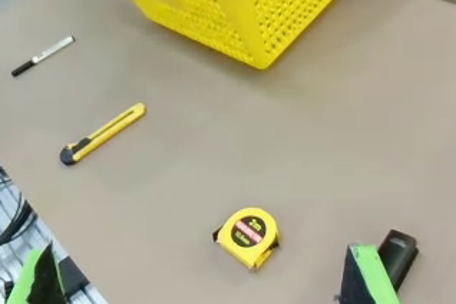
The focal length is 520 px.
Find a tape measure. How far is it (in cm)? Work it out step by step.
Location: (247, 237)
Endpoints: (234, 254), (267, 213)
Span in pixels = √((267 − 234)² + (254 − 213)²) = 53 px
Real span ≈ 5.7 cm
Distance from the camera = focal length × real span ÷ span in pixels = 520 × 5.7 ÷ 53 = 55.9 cm
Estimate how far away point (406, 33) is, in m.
0.659
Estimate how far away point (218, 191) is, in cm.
61.3
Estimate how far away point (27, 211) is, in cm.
87.2
